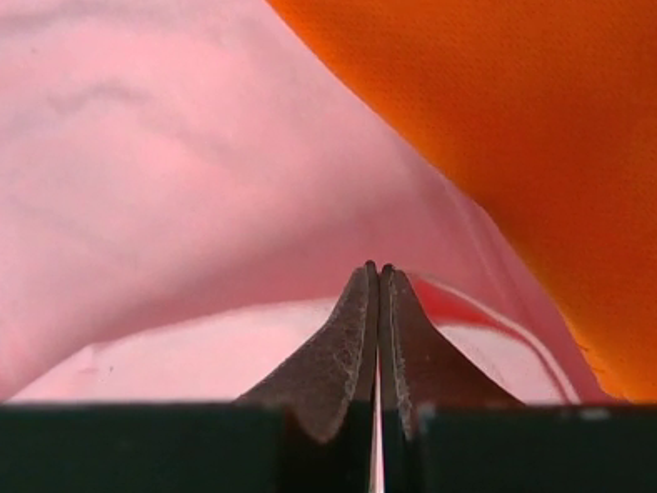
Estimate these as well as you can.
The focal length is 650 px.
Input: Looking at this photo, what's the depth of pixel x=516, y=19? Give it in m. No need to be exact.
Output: Around 0.12 m.
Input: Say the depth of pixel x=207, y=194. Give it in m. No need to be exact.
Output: Around 0.27 m.
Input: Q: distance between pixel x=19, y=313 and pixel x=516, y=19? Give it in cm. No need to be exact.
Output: Around 37 cm.
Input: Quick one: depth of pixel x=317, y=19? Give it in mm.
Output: Around 143 mm.
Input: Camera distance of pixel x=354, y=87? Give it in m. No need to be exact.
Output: Around 0.14 m.
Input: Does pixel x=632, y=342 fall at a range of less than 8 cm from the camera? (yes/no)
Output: No.
